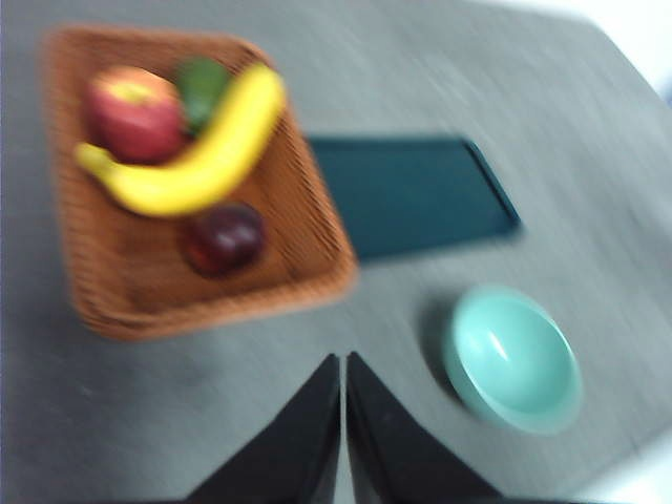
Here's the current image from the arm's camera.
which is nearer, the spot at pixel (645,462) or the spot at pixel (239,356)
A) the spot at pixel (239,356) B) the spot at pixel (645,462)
A
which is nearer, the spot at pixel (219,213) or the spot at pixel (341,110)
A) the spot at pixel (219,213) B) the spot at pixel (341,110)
A
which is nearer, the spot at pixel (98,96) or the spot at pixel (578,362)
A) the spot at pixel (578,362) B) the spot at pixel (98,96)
B
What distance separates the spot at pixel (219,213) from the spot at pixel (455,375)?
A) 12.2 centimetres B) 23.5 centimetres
B
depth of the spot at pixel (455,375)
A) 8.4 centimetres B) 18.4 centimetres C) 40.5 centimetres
C
